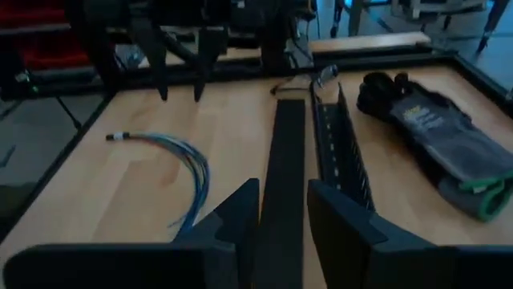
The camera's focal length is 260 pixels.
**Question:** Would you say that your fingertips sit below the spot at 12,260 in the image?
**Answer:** no

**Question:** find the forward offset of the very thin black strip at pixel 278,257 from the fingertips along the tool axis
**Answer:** about 122 mm

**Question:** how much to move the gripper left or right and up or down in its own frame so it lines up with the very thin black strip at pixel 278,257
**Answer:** 10 mm right and 154 mm down

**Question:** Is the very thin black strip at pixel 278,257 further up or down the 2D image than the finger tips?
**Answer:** down

